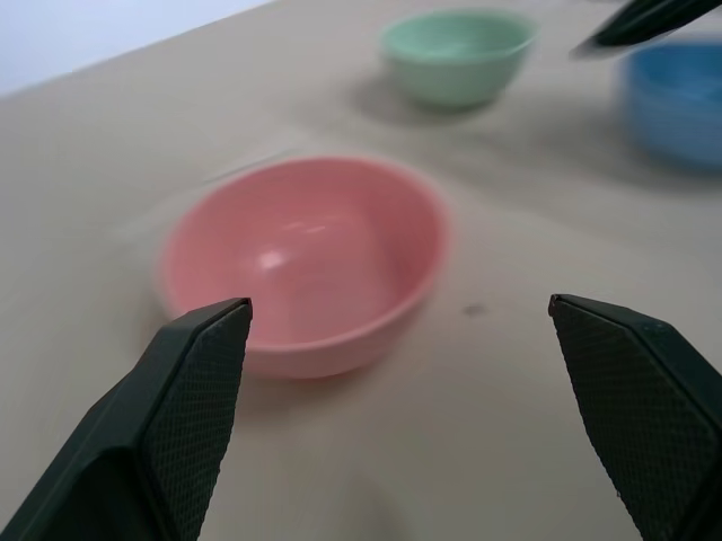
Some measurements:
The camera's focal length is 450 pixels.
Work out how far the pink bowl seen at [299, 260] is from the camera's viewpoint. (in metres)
~0.266 metres
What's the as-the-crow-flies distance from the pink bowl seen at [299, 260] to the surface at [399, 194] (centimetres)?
~7.1 centimetres
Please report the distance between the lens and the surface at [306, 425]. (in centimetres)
~19.5 centimetres
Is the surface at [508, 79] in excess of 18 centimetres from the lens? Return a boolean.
true
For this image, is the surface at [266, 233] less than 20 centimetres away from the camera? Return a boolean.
false
